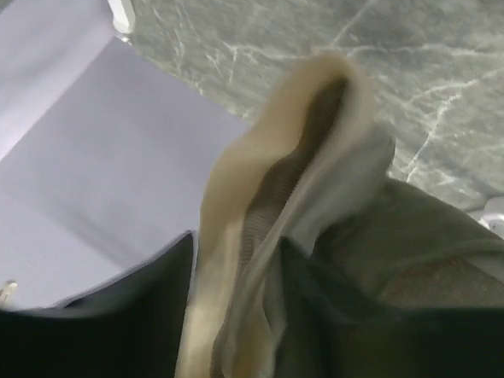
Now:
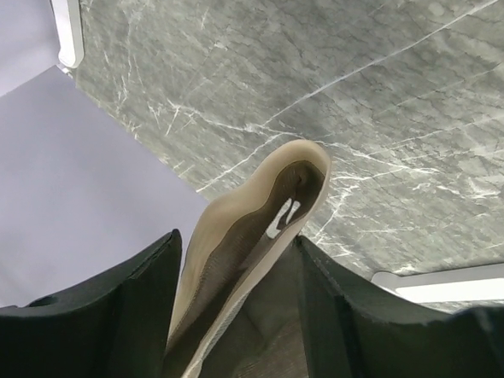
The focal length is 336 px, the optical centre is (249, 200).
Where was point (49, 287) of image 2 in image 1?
[150, 247]
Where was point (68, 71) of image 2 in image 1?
[127, 39]
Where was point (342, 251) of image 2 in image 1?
[443, 178]
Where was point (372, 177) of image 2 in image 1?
[479, 79]
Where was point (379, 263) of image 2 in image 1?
[495, 186]
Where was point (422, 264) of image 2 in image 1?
out of view
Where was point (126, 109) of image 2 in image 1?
[186, 65]
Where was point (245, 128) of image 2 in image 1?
[311, 54]
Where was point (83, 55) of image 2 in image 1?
[134, 16]
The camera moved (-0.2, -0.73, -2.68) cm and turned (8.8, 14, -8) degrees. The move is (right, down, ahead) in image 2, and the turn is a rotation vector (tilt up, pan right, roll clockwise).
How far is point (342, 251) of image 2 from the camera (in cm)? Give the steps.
Same point in image 1: (443, 178)
Lens distortion: small
Without the rotation = (443, 178) rotated by (-8.8, -14, 8) degrees = (344, 249)
Shift in x = 344 - 342 = 2 px, too small to triangulate
Estimated depth ≈ 48.2 cm
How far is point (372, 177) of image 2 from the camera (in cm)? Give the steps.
Same point in image 1: (479, 79)
Lens distortion: small
Without the rotation = (479, 79) rotated by (-8.8, -14, 8) degrees = (377, 168)
Shift in y = 168 - 177 = -9 px, too small to triangulate
Estimated depth ≈ 34.8 cm
